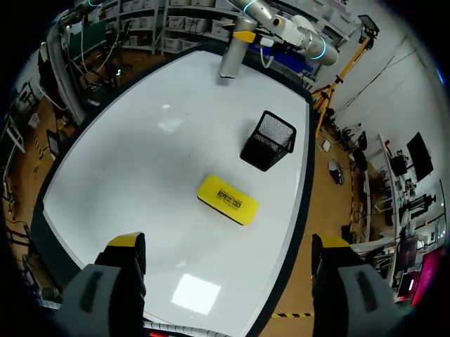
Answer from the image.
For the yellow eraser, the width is 5.1 cm.
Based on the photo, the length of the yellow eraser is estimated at 11.1 cm.
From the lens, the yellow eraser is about 25.7 cm away.
